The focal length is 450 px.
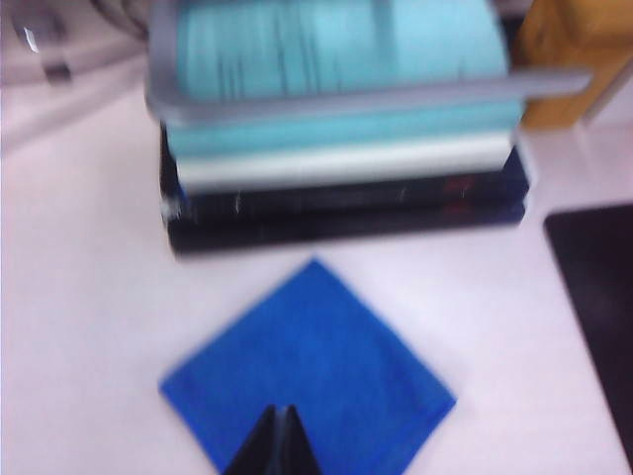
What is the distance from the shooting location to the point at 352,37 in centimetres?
35.5

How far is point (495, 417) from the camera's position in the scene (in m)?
0.33

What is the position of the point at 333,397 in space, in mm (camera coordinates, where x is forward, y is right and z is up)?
(324, 8, -116)

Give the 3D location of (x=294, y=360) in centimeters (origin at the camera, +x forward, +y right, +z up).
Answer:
(33.3, -2.1, -9.2)

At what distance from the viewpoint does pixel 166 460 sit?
12.45 inches

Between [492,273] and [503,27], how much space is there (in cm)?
27.9

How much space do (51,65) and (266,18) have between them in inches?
9.21

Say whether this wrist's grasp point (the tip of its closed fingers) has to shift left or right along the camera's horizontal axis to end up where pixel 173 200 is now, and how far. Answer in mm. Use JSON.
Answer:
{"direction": "left", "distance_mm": 106}

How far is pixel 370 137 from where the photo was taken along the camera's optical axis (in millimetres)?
333

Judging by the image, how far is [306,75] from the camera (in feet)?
1.11

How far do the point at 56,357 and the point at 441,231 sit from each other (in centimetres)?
32.5

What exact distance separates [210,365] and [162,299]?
77mm

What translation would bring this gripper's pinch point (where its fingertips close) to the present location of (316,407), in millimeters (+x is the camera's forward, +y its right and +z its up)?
(225, 5, -85)

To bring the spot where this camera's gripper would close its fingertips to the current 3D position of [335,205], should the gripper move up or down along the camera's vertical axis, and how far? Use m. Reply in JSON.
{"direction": "up", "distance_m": 0.061}

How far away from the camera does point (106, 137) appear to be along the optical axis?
0.43 meters

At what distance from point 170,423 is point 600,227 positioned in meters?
0.39

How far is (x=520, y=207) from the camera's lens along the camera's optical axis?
0.38 m

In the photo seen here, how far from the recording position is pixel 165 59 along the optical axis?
1.103 feet

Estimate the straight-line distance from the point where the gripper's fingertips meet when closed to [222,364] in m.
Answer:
0.24

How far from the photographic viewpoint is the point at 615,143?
43.7cm

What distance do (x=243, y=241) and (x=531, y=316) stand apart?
0.790 ft

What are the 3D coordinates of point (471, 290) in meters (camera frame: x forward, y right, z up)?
(0.374, 0.124, -0.045)
